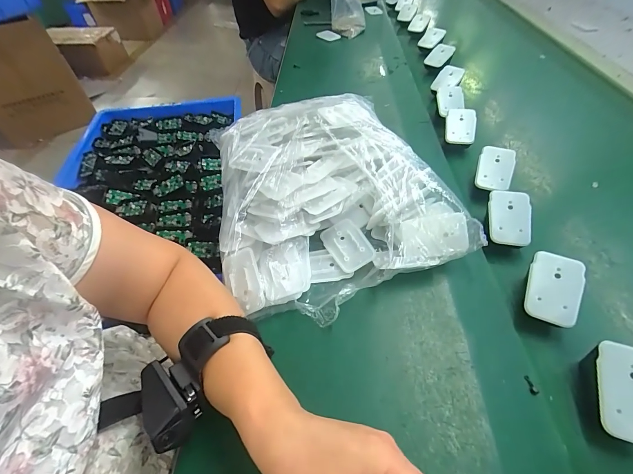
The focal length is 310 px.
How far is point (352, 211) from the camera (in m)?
0.344
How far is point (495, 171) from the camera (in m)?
0.413
